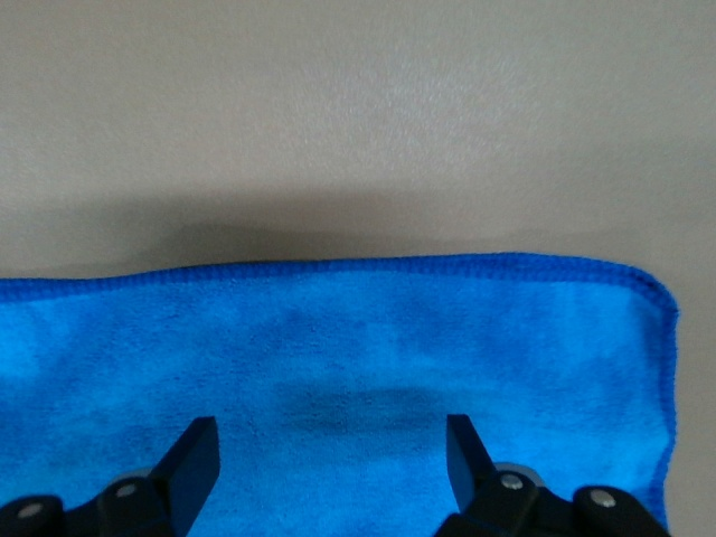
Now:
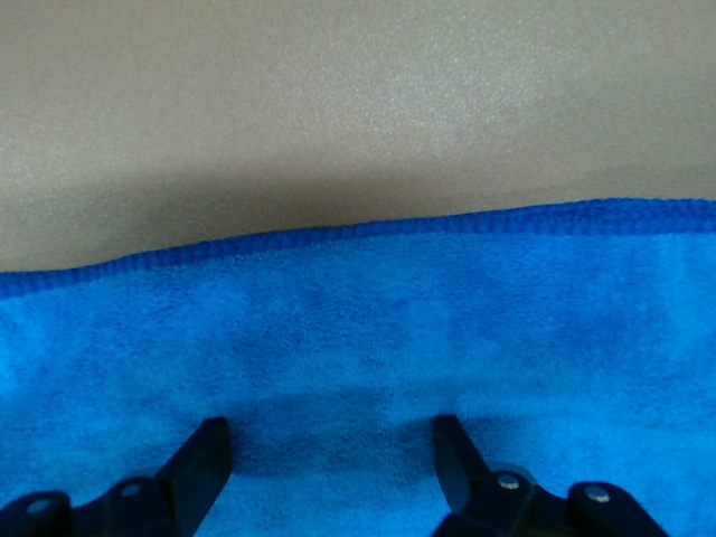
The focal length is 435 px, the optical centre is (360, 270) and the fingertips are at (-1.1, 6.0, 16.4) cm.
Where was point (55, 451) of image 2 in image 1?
[70, 425]
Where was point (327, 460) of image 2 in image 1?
[293, 446]
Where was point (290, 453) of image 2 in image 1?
[263, 438]
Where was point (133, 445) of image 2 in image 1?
[130, 425]
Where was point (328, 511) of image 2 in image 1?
[291, 489]
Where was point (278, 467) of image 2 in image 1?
[252, 447]
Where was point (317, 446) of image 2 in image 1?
[286, 434]
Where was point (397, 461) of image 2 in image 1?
[351, 445]
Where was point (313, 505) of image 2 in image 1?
[279, 483]
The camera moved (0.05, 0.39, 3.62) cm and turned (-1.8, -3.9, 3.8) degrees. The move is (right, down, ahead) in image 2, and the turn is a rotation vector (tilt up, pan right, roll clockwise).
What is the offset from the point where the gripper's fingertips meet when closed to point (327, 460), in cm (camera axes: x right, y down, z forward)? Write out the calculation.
Match in image 1: (293, 446)
Lens distortion: small
Without the rotation = (293, 446) rotated by (1.8, 3.9, -3.8) degrees = (335, 432)
Shift in y = 432 − 460 = -28 px
Pixels from centre = 432 − 270 = 162 px
Depth = (focal length × move down − pixels from centre × move ahead) ÷ shift = (435 × 0.39 − 162 × 3.62) ÷ (-28) = (169.65 − 586.44) ÷ (-28) = -416.79 ÷ (-28) = 14.9 cm
Right of the camera = (x − centre x) × depth ÷ focal length = (327 − 360) × 14.9 ÷ 435 = -1.1 cm
Down from the camera = (y − centre y) × depth ÷ focal length = (460 − 270) × 14.9 ÷ 435 = 6.5 cm
From the fingertips = (right, down, depth) − fingertips = (-1.1, 6.5, 14.9) − (-1.1, 6.0, 16.4) = (0.0, 0.5, -1.5) cm
If I closed now, would that point be between the fingertips? yes
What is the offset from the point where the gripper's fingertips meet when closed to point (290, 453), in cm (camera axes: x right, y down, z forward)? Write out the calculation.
Match in image 1: (263, 438)
Lens distortion: small
Without the rotation = (263, 438) rotated by (1.8, 3.9, -3.8) degrees = (305, 426)
Shift in y = 426 − 453 = -27 px
Pixels from centre = 426 − 270 = 156 px
Depth = (focal length × move down − pixels from centre × move ahead) ÷ shift = (435 × 0.39 − 156 × 3.62) ÷ (-27) = (169.65 − 564.72) ÷ (-27) = -395.07 ÷ (-27) = 14.6 cm
Right of the camera = (x − centre x) × depth ÷ focal length = (290 − 360) × 14.6 ÷ 435 = -2.3 cm
Down from the camera = (y − centre y) × depth ÷ focal length = (453 − 270) × 14.6 ÷ 435 = 6.1 cm
From the fingertips = (right, down, depth) − fingertips = (-2.3, 6.1, 14.6) − (-1.1, 6.0, 16.4) = (-1.2, 0.1, -1.8) cm
If I closed now, would that point be between the fingertips? yes
